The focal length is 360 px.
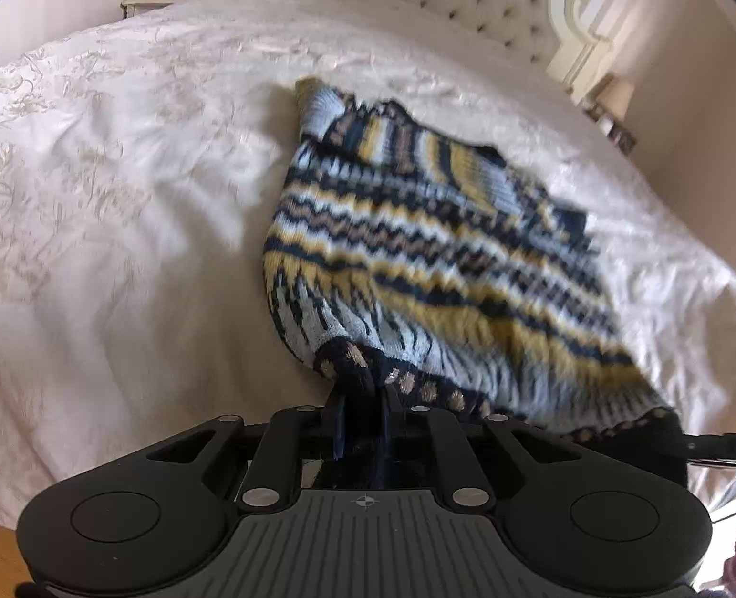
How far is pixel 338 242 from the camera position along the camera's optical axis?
260 millimetres

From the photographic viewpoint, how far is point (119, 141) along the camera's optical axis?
0.838 feet

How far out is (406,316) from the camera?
0.789ft

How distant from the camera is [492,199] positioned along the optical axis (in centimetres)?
37.6

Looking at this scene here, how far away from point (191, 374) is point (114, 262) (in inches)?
3.82

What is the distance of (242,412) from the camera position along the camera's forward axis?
0.175m

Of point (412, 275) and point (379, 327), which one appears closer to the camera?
point (379, 327)

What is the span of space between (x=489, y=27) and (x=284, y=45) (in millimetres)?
1395

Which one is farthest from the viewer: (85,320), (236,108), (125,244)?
(236,108)

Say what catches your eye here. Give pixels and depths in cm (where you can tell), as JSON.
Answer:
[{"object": "tufted headboard", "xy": [488, 16]}, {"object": "small knitted sweater", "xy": [416, 241], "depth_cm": 29.8}, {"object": "small bedside shelf", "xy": [622, 140], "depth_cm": 157.6}, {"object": "white bedspread", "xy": [129, 207], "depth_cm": 22.0}]

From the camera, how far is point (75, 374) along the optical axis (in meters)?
0.144

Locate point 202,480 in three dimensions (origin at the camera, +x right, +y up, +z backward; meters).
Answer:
(-0.034, -0.037, -0.061)

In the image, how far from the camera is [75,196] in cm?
20.1

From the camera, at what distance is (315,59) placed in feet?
1.714

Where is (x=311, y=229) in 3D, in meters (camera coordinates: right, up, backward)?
(-0.041, 0.051, -0.254)

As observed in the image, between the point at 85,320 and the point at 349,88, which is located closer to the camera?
the point at 85,320

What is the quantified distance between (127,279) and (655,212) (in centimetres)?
123.5

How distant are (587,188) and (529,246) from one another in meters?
0.445
